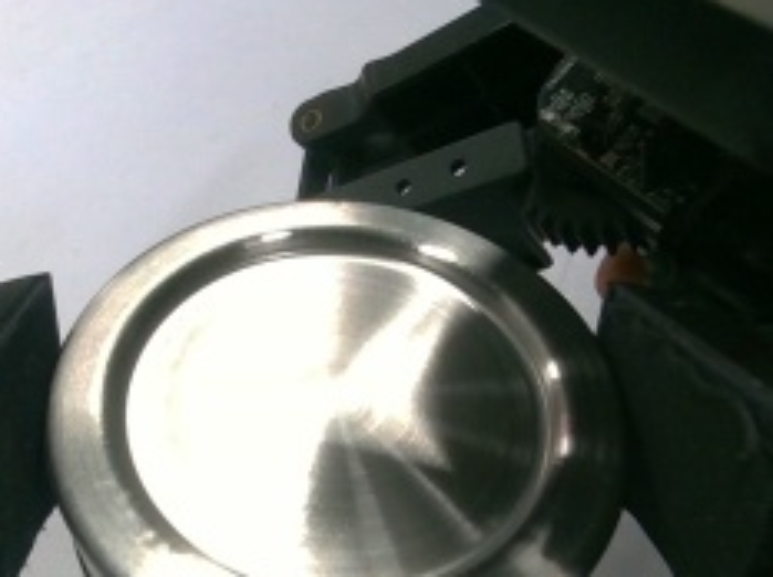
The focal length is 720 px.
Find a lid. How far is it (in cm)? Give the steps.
Location: (333, 416)
Edge pixels: (54, 469), (618, 469)
Size in pixels = 618 - 54 = 564 px
Real size ≈ 6.7 cm
Distance = focal length · real size / size in pixels = 720 · 6.7 / 564 = 8.6 cm
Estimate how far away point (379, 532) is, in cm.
8.1
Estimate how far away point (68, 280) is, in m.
0.304
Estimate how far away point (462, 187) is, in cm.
11.9
